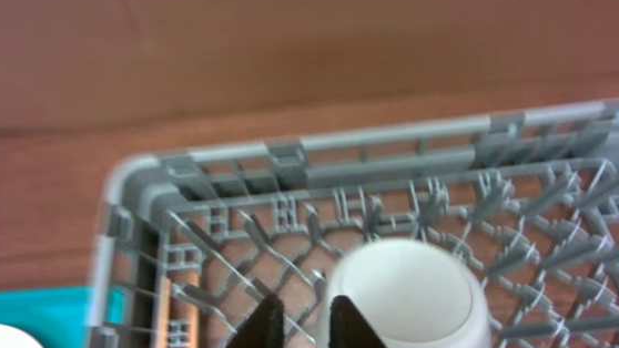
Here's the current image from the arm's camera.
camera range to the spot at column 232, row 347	6.5 cm
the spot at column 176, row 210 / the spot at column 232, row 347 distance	32.0 cm
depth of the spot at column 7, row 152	44.2 cm
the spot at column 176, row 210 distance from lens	36.1 cm
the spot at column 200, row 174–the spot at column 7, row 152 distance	30.4 cm
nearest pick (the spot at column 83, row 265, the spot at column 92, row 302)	the spot at column 92, row 302
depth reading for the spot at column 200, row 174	32.4 cm
